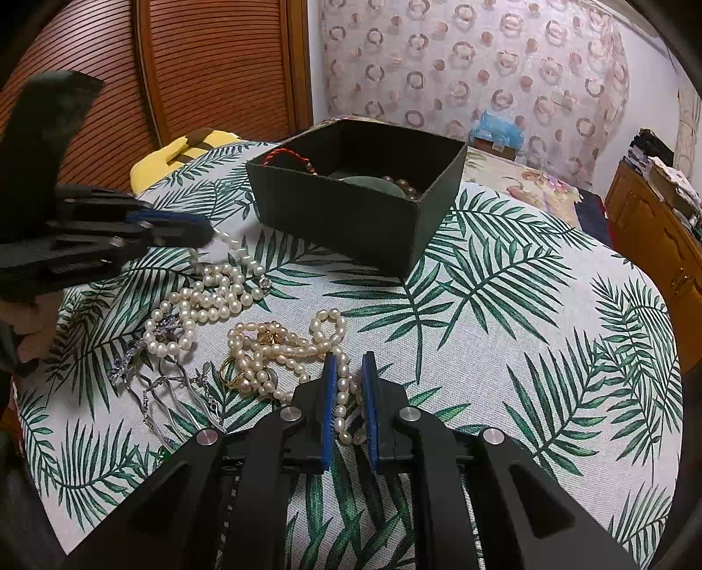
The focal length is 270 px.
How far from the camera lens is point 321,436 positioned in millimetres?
71

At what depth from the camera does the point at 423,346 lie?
0.447ft

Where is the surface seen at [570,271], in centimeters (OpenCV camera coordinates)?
(18.3, -2.0, 16.8)

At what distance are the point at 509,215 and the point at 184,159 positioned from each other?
0.725 m

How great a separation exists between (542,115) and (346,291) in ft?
6.770

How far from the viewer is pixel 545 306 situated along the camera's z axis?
148 mm

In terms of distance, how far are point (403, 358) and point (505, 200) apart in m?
0.203

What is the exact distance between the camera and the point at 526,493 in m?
0.043

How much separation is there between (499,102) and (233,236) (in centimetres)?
203.0

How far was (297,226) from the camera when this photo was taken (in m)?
0.187

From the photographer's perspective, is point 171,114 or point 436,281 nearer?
point 436,281

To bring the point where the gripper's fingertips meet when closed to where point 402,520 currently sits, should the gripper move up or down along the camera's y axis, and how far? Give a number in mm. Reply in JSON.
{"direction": "down", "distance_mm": 57}

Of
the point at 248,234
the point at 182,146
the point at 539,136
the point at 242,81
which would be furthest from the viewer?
the point at 539,136

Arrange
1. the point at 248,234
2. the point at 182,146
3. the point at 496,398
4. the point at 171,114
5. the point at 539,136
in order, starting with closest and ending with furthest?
1. the point at 496,398
2. the point at 248,234
3. the point at 182,146
4. the point at 171,114
5. the point at 539,136

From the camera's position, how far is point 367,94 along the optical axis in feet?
5.544

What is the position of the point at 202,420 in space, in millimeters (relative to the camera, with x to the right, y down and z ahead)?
(-74, 63, 111)

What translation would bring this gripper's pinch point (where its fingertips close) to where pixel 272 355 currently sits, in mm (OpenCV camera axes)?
(-40, -6, 2)

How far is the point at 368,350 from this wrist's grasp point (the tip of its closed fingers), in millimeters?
14

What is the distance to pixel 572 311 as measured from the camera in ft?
0.471

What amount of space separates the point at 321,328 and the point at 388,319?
1.46 inches

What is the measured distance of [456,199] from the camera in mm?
228

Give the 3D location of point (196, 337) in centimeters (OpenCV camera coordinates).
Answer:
(-9.1, 2.5, 14.1)

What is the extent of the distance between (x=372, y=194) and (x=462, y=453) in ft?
0.396

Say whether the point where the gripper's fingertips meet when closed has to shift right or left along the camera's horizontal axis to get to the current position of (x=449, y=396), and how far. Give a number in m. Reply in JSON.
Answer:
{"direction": "right", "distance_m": 0.047}

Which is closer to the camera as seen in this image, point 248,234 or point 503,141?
point 248,234

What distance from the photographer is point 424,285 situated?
163 millimetres

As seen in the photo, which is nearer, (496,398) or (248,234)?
(496,398)
